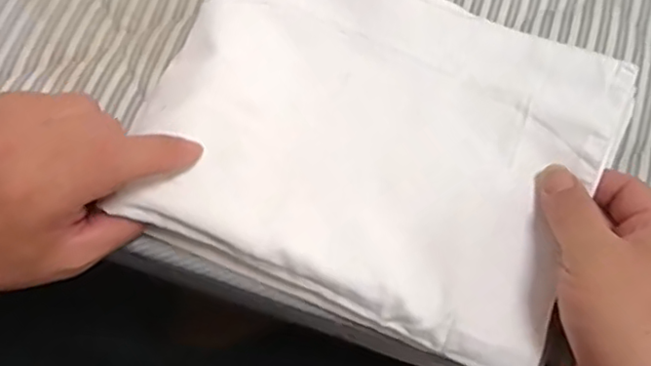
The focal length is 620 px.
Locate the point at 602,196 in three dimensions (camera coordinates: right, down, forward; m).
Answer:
(0.158, 0.008, 0.346)

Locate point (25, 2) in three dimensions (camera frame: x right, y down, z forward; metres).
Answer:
(-0.199, -0.120, 0.412)

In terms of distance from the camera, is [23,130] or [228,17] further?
[228,17]

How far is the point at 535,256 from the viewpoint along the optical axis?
0.34m

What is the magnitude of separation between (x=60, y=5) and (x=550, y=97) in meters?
0.32

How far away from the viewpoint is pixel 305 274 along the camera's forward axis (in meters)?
0.34

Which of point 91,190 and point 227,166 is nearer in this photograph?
point 91,190

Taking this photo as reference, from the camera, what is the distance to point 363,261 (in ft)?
1.11

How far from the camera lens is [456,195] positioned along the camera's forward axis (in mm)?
355

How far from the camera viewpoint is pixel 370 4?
38.0 cm

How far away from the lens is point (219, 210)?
34.4cm

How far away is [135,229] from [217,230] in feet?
0.17

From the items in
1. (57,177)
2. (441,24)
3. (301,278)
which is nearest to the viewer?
(57,177)

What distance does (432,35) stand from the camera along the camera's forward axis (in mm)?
381

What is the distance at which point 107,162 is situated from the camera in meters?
0.30

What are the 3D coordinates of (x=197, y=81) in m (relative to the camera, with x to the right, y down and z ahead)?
(-0.074, -0.059, 0.360)

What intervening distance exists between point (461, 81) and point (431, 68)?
2.0 centimetres

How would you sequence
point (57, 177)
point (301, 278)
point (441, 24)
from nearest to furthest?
point (57, 177) < point (301, 278) < point (441, 24)

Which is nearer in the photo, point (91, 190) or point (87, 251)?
point (91, 190)

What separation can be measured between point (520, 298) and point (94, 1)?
33.2 cm

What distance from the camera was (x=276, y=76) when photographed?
365 millimetres

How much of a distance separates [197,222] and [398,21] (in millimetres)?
172

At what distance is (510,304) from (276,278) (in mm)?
128
